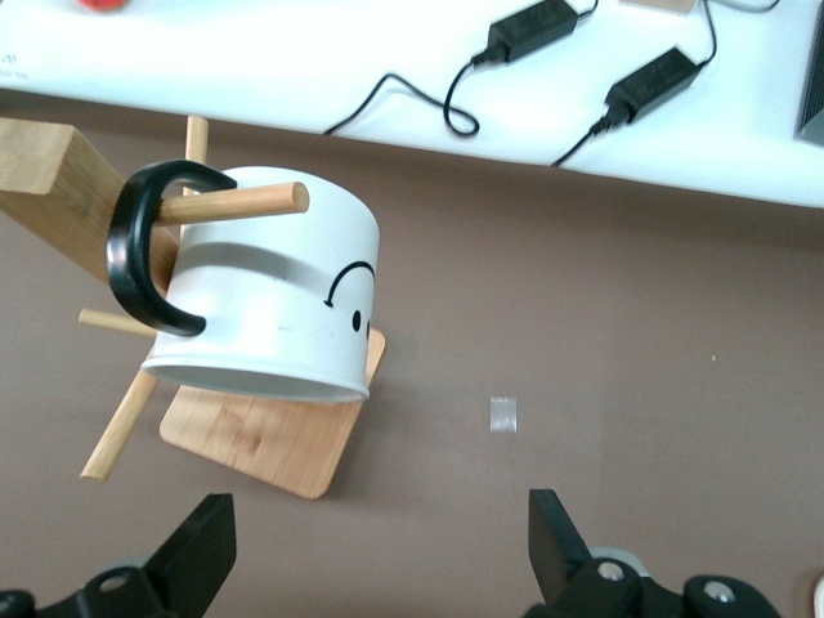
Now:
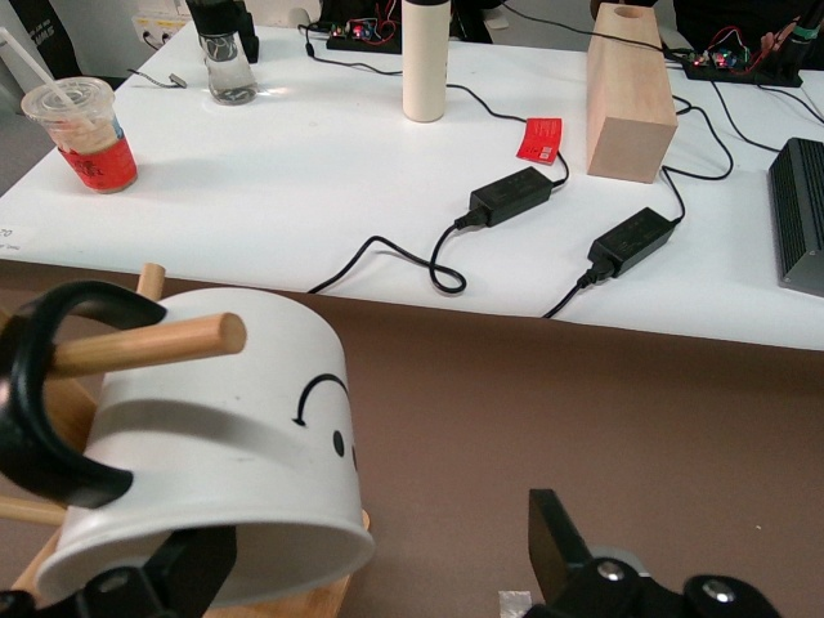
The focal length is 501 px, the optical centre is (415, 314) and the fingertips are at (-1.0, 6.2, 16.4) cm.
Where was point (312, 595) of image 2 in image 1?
[337, 403]
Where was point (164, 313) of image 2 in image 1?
[236, 183]
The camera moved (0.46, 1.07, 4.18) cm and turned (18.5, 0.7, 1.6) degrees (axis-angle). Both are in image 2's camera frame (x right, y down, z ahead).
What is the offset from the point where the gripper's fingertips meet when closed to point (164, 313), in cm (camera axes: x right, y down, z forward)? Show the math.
Same point in image 1: (236, 183)
Lens distortion: small
Without the rotation = (236, 183) rotated by (-18.5, -0.7, -1.6) degrees = (233, 352)
Shift in x = 233 - 164 = 69 px
Pixels from centre = 233 - 415 = -182 px
Depth = (focal length × move right - pixels from centre × move ahead) / shift = (501 × 0.46 - (-182) × 4.18) / 69 = (230.46 - (-760.76)) / 69 = 991.22 / 69 = 14.4 cm
Right of the camera = (x - centre x) × depth / focal length = (164 - 415) × 14.4 / 501 = -7.2 cm
Down from the camera = (y - centre y) × depth / focal length = (313 - 314) × 14.4 / 501 = 0.0 cm
Offset = (right, down, depth) - fingertips = (-7.2, 0.0, 14.4) - (-1.0, 6.2, 16.4) = (-6.2, -6.2, -2.0) cm
Between the fingers? no
